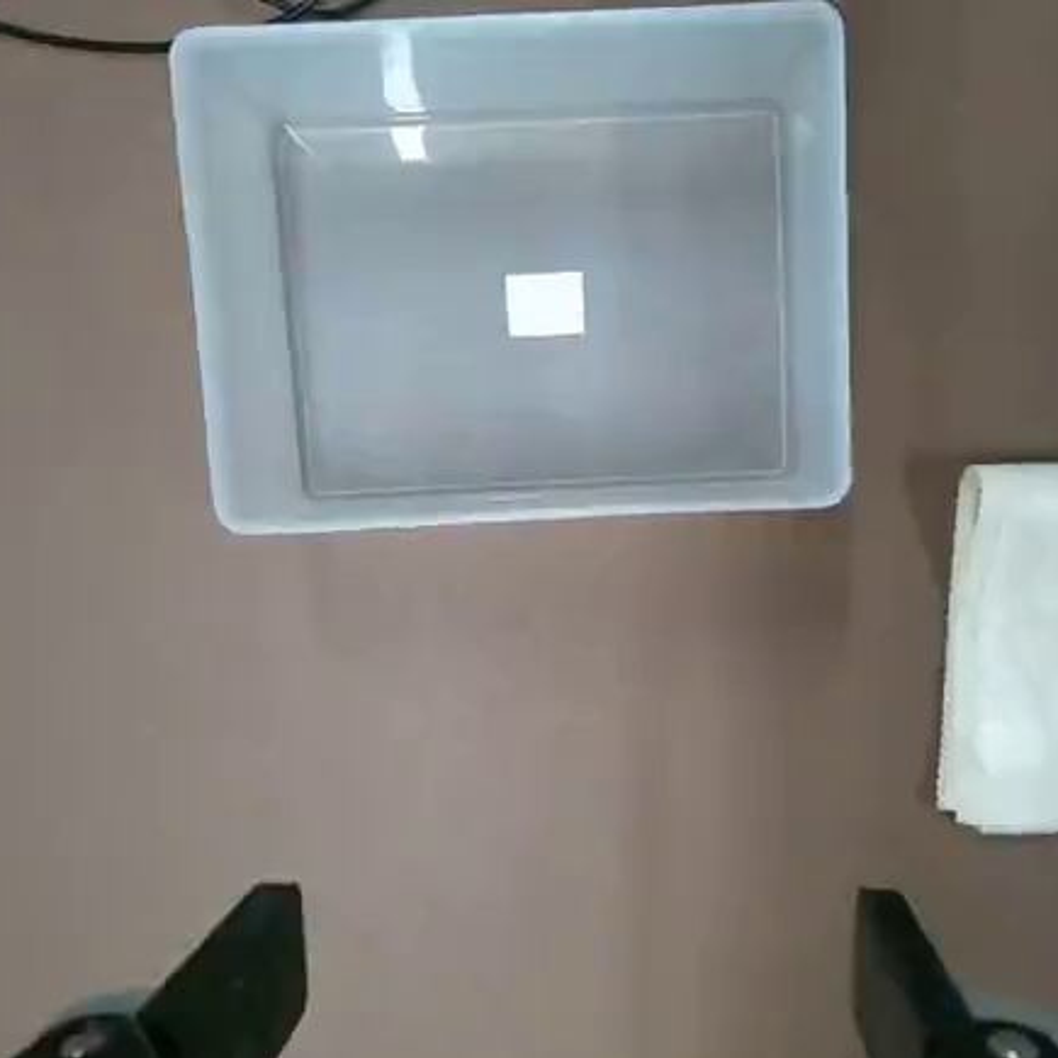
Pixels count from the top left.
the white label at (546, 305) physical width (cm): 4.7
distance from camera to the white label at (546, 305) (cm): 56.5
